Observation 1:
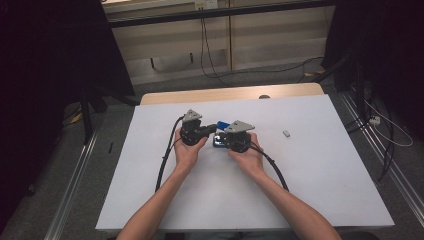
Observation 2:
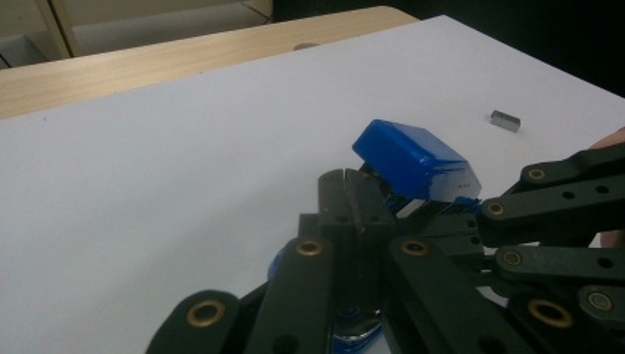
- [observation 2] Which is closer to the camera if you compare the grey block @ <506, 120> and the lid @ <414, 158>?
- The lid.
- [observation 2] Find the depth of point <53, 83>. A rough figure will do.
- 257mm.
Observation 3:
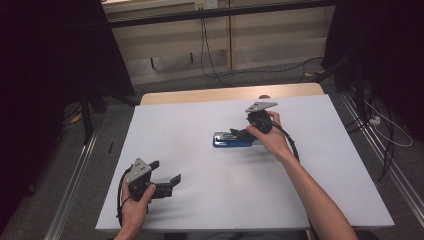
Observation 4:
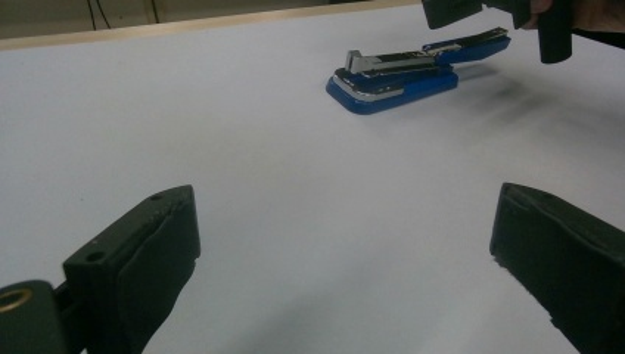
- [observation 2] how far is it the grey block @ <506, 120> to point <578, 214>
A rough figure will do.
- 204mm.
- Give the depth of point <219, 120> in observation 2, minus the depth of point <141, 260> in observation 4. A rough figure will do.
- 161mm.
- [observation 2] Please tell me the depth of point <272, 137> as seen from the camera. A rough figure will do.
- 224mm.
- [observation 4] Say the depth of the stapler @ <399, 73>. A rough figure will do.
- 283mm.
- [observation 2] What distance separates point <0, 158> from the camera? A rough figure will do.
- 174mm.
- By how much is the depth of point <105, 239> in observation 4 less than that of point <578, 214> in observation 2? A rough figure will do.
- 42mm.
